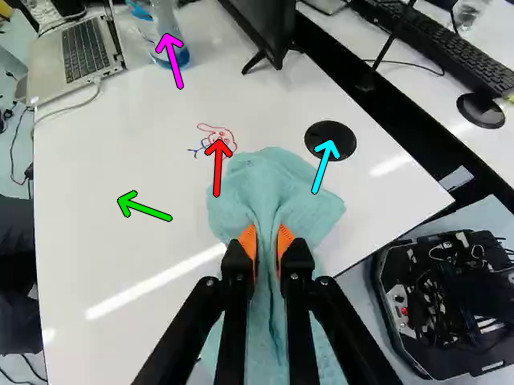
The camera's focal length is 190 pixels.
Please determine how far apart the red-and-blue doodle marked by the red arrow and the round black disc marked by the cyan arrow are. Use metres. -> 0.194
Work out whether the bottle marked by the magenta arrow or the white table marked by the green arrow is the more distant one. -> bottle
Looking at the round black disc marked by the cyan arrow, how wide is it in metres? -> 0.088
